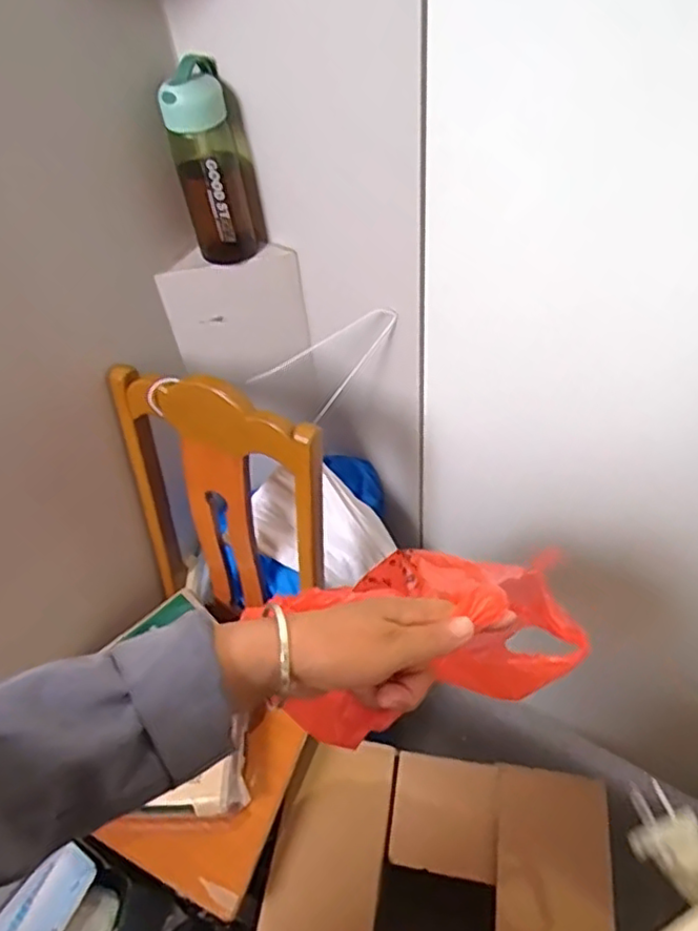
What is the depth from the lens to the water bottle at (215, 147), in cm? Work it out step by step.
Edges: (182, 56), (235, 263)
Actual span parallel to the image plane ≈ 23.9 cm
Apparent span = √((235 − 182)² + (263 − 56)²) = 214 px
Focal length ≈ 670 px
Depth = focal length × actual span / apparent span = 670 × 23.9 / 214 = 74.8 cm
